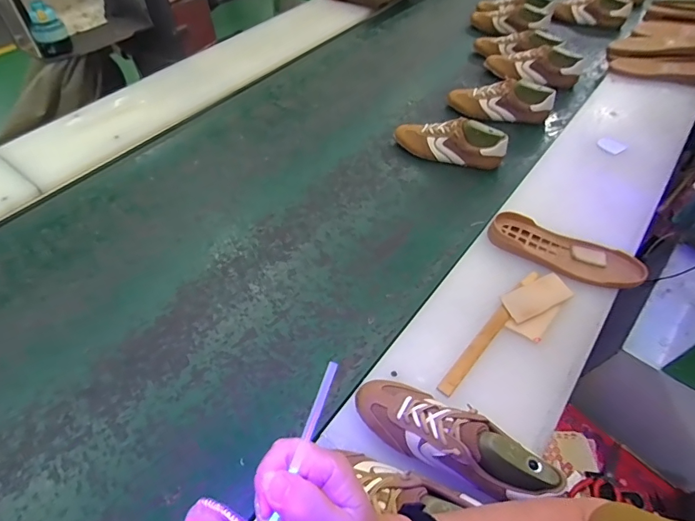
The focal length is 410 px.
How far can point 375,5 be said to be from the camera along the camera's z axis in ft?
5.38

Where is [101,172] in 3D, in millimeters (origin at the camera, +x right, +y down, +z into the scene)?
(-634, -227, 999)

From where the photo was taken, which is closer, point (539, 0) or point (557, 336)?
point (557, 336)

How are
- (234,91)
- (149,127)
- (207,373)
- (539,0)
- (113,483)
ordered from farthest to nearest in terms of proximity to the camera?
(539,0) → (234,91) → (149,127) → (207,373) → (113,483)

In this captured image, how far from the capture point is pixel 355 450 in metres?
0.56

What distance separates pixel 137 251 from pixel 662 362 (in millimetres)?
1028

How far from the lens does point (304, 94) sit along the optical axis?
1.30 meters

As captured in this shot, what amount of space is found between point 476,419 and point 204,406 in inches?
16.10

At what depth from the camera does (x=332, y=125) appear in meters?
1.17

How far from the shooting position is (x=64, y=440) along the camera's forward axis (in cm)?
59.1

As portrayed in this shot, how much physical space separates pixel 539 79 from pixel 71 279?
139.7cm

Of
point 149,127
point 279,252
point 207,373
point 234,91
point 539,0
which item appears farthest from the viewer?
point 539,0

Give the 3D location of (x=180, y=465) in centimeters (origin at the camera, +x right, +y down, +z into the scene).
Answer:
(-24.7, 30.3, 58.3)

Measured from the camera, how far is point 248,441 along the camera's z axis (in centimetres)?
60.6

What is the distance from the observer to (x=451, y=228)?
91.4 centimetres

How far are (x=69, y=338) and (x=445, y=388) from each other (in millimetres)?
654

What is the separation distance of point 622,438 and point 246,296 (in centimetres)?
84.6

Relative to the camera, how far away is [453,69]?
58.42 inches

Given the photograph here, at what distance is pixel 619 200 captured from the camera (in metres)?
1.07

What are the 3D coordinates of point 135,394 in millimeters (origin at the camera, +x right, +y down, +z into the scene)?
(-350, 220, 643)

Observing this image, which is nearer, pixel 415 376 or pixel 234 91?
pixel 415 376

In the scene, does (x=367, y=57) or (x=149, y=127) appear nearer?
(x=149, y=127)

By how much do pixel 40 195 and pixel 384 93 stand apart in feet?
3.33
